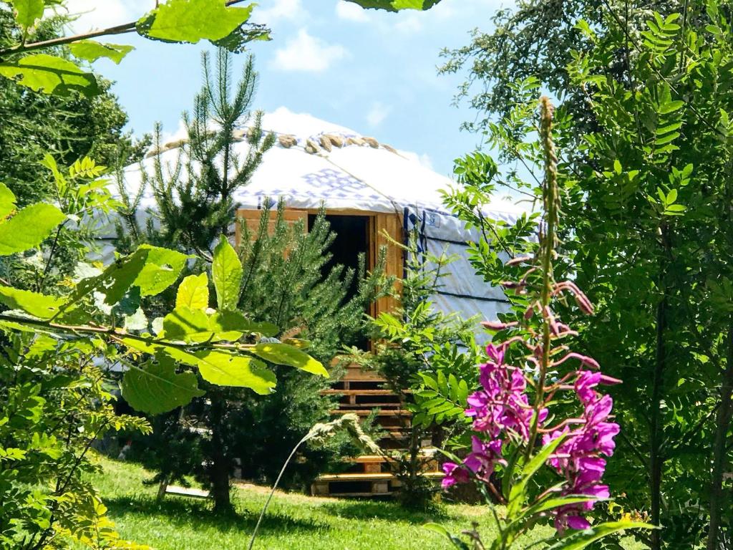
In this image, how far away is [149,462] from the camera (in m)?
6.43

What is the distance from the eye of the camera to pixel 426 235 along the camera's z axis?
10953 mm

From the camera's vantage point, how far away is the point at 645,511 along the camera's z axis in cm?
287

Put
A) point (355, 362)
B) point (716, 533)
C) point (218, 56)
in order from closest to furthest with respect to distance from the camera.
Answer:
point (716, 533)
point (218, 56)
point (355, 362)

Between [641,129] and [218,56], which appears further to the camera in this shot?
[218,56]

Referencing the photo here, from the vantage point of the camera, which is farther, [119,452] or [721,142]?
[119,452]

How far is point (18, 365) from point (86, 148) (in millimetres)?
11624

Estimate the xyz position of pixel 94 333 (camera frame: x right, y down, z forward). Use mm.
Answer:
(-217, 47, 638)

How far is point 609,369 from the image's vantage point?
7.27 ft

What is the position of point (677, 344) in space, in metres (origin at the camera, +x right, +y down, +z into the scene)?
(0.89, 0.20, 2.28)

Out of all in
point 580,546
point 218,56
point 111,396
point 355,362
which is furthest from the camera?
point 355,362

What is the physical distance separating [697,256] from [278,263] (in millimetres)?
4472

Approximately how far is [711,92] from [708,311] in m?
0.64

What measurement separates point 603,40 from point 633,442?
4.62 ft

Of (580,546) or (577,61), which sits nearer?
(580,546)

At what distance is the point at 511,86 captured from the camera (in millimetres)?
3000

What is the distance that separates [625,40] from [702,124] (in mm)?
403

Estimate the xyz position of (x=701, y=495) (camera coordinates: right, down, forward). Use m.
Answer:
(0.91, 0.60, 2.17)

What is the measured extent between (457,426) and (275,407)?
2.42 metres

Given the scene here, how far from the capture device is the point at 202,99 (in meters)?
6.31

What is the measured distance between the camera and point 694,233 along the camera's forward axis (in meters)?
2.39

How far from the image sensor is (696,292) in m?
2.28

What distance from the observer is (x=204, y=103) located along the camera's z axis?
629 cm
